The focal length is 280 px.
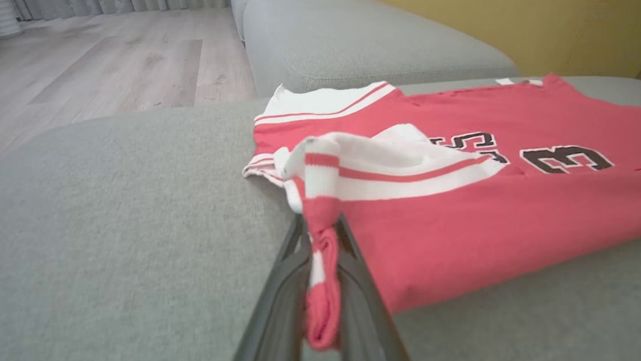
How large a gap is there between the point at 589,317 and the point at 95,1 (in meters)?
3.85

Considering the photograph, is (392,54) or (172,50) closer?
(392,54)

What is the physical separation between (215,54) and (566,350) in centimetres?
192.6

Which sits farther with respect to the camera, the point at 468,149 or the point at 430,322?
the point at 468,149

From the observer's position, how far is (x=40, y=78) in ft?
4.50

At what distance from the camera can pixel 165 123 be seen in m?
0.29

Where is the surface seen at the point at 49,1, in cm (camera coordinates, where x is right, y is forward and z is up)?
(-253.2, 251.0, 167.9)

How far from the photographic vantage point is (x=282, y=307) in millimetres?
64

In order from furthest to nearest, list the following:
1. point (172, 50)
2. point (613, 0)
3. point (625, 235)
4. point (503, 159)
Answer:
point (172, 50)
point (613, 0)
point (503, 159)
point (625, 235)

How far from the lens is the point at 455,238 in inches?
5.58

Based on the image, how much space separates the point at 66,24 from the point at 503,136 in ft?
11.31

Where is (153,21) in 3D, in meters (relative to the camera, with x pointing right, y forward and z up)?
(-1.438, 2.415, 1.376)

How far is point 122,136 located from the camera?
0.895 feet

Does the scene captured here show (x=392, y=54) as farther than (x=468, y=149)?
Yes

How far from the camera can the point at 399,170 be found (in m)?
0.18

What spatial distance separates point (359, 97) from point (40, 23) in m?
3.59

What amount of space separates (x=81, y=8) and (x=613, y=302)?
3.90m

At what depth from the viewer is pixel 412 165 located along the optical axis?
182 millimetres

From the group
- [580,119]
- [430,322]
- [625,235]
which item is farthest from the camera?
[580,119]

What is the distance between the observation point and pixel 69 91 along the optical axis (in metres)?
1.25

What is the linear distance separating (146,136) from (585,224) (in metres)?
0.35

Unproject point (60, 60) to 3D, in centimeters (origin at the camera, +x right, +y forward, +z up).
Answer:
(-153.3, 159.9, 71.1)

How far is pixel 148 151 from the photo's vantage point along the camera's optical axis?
24.4cm
